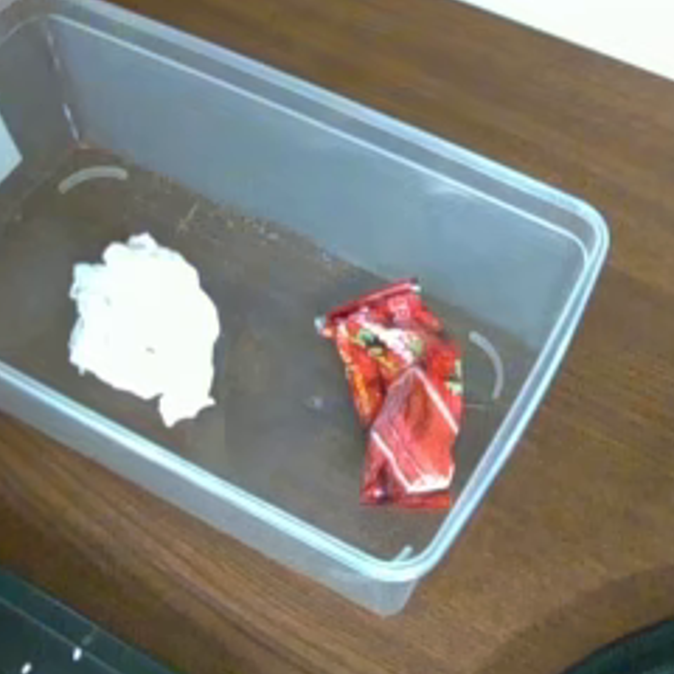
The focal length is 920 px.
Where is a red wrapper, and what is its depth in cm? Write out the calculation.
Location: (400, 355)
Endpoints: (357, 409), (460, 385)
Apparent size = √((460 - 357)² + (409 - 385)²) = 106 px
True size ≈ 5.1 cm
Depth = focal length × true size / apparent size = 920 × 5.1 / 106 = 44.3 cm
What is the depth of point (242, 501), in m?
0.328
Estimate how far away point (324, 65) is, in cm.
55.5
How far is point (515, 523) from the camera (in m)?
0.427
